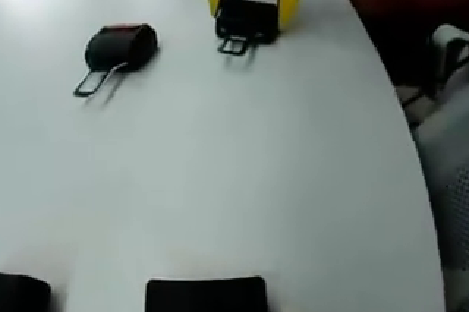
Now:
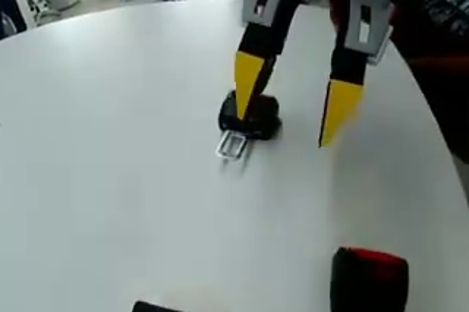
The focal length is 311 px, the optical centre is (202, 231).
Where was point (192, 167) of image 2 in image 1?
[55, 114]
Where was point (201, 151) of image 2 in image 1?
[67, 96]
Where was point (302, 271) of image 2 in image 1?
[153, 212]
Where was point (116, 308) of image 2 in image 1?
out of view
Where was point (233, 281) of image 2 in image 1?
[75, 232]
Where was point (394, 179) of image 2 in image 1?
[297, 91]
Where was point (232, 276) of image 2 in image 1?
[74, 225]
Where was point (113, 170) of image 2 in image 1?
out of view
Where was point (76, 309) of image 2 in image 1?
out of view
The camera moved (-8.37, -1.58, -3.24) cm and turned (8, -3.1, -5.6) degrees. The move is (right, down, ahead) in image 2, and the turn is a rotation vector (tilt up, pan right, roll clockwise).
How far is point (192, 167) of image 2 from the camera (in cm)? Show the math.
In image 1: (55, 114)
Lens distortion: too large to triangulate
Depth: about 25.3 cm
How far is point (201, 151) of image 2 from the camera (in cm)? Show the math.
In image 1: (67, 96)
Lens distortion: too large to triangulate
Depth: about 26.2 cm
